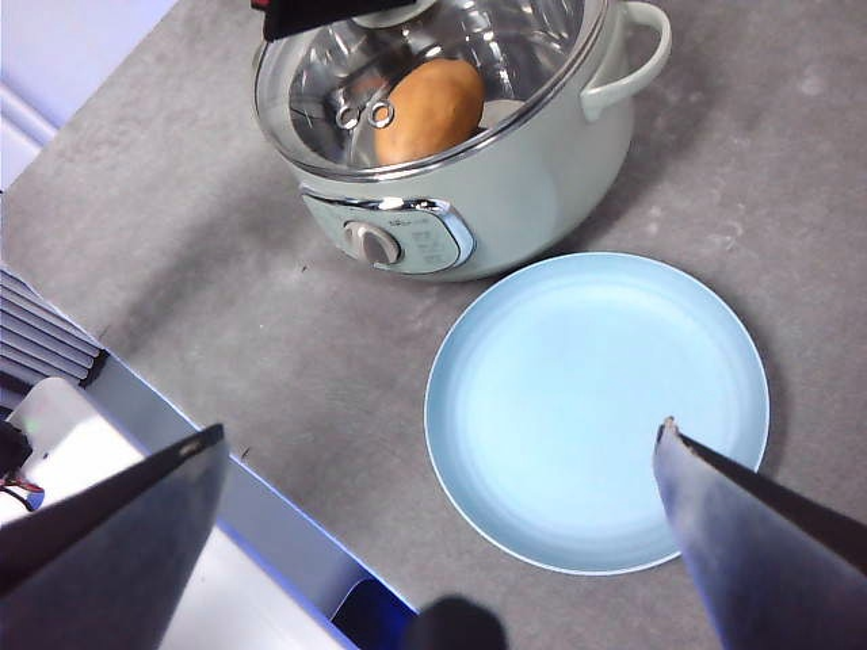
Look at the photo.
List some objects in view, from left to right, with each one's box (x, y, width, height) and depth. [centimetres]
glass pot lid: [255, 0, 353, 180], 45.8 cm
light blue plate: [425, 253, 344, 321], 39.2 cm

